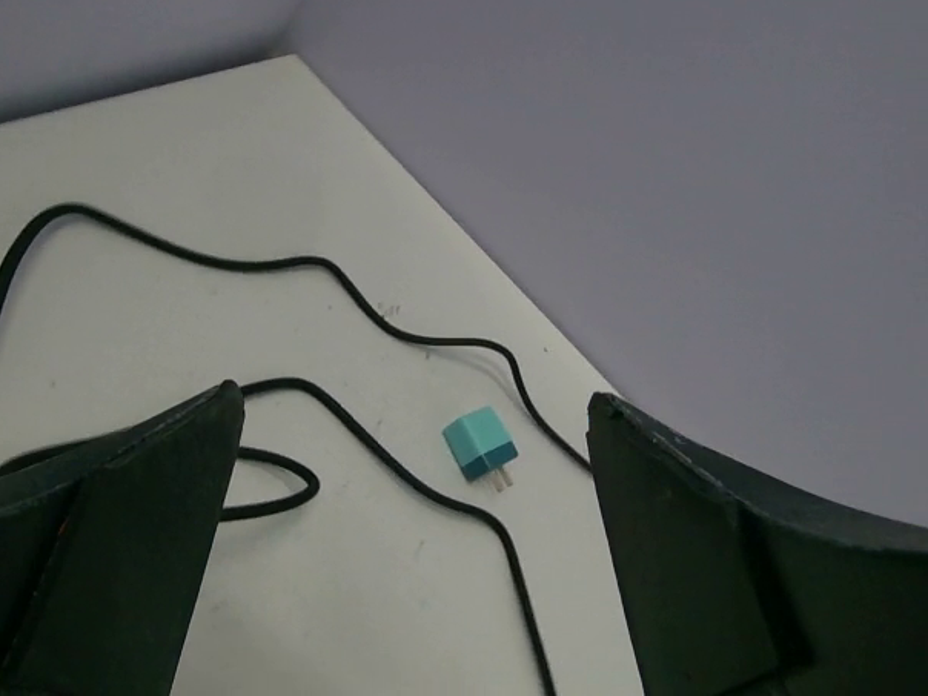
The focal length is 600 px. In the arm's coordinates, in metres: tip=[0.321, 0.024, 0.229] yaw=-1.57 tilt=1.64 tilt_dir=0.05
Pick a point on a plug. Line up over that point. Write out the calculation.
Plug: at (481, 446)
Spot straight below the gripper: (154, 629)
Offset right in the picture ≈ 0.173 m
Offset up in the picture ≈ 0.152 m
Picture right, in the arm's axes = (cos(yaw), sin(yaw)) = (cos(-1.57), sin(-1.57)) = (0.001, -1.000)
Picture up, in the arm's axes = (-sin(yaw), cos(yaw)) = (1.000, 0.001)
Move = offset right × picture right + offset up × picture up = 0.173 × (0.001, -1.000) + 0.152 × (1.000, 0.001) = (0.152, -0.173) m
Target = tip + move = (0.321, 0.024) + (0.152, -0.173) = (0.473, -0.149) m
Distance to move = √(0.152² + (-0.173)²) = 0.230 m
Lined up already (within 0.02 m)? 0.230 ≥ 0.02, so no
